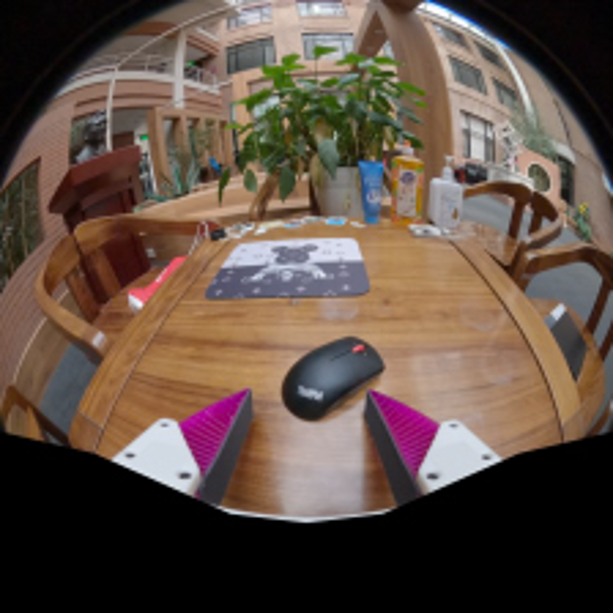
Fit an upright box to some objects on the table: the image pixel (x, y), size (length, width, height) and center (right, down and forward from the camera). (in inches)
1. black computer mouse: [321, 379], [3.6, 1.9, 1.2], [0.9, 2.5, 8.2] in

